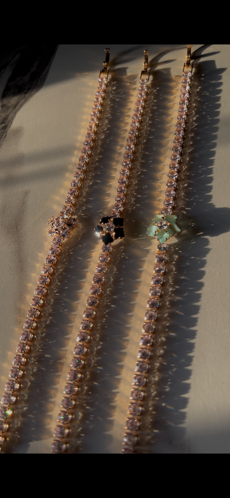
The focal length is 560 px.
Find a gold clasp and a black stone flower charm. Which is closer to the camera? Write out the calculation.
Gold clasp: pixel (145, 65), depth ≈ 23.7 cm
Black stone flower charm: pixel (109, 229), depth ≈ 20.1 cm
Compare the depths: 20.1 < 23.7
Closer to the camera: black stone flower charm
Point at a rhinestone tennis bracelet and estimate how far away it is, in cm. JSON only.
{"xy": [158, 278], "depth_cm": 19.0}
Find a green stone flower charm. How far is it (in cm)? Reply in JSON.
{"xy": [163, 227], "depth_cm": 19.6}
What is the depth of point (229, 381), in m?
0.18
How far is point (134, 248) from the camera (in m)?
0.20
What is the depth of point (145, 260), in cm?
20.0
